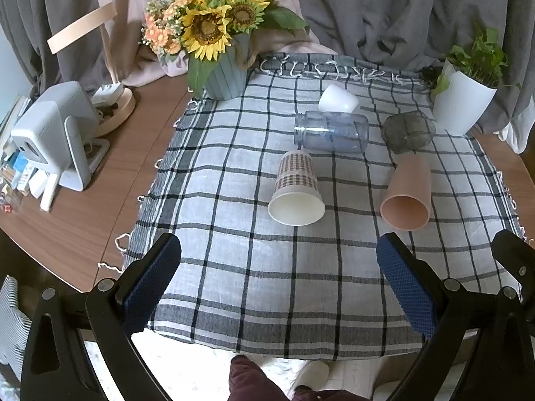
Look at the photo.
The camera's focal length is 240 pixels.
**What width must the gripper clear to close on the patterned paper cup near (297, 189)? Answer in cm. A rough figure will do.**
6cm

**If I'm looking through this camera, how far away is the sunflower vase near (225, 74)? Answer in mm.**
462mm

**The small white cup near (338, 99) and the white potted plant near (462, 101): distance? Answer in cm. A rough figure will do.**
28cm

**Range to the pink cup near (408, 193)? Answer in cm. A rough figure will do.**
28cm

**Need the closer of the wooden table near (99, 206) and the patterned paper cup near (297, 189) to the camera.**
The patterned paper cup

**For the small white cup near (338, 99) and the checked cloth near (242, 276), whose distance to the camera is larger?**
The small white cup

